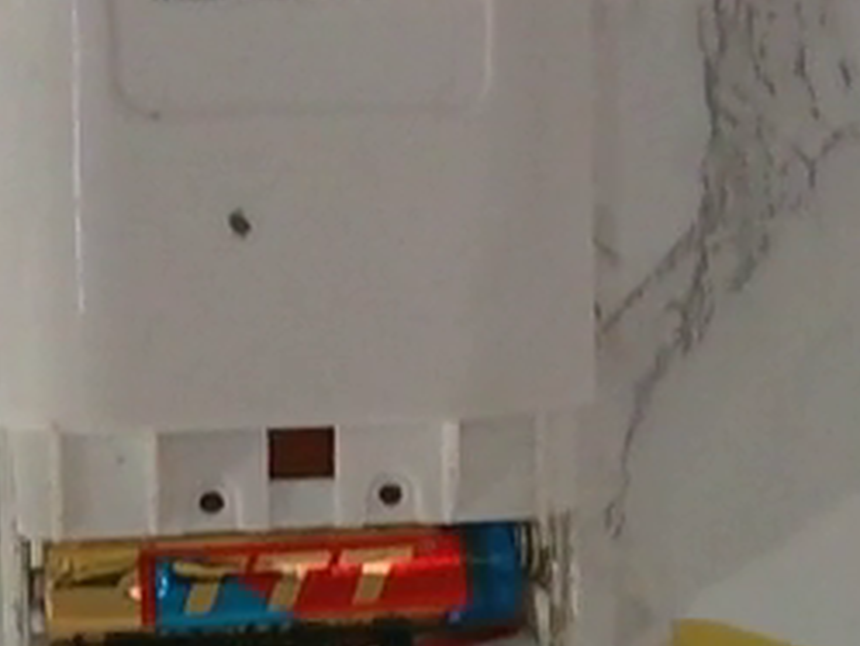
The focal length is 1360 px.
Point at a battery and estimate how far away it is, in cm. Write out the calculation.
Pixel: (433, 578)
Edge pixels: (45, 587), (525, 572)
Size in the image = √((525 - 45)² + (587 - 572)²) = 480 px
Physical size ≈ 4.3 cm
Distance = focal length × physical size / size in the image = 1360 × 4.3 / 480 = 12.2 cm
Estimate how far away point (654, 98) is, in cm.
13.4
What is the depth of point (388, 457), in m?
0.12
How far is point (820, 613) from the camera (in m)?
0.14
